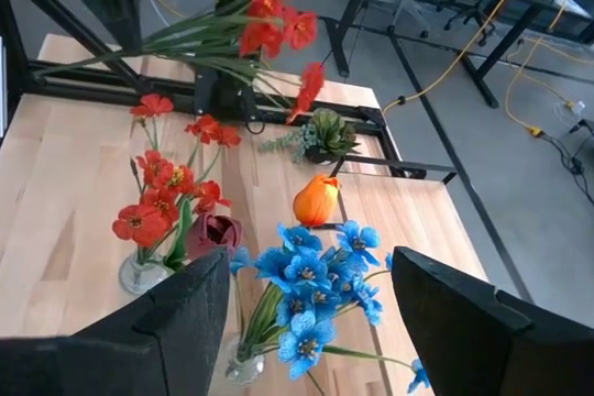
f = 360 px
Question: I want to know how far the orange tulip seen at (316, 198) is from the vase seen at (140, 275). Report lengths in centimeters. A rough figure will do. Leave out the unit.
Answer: 24

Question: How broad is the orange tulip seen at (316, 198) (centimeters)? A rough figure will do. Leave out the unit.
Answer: 3

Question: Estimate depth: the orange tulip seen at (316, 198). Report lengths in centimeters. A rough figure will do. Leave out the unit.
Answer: 28

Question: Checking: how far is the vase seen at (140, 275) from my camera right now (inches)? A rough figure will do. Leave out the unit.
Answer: 16

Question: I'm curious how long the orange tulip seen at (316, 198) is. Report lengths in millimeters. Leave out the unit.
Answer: 45

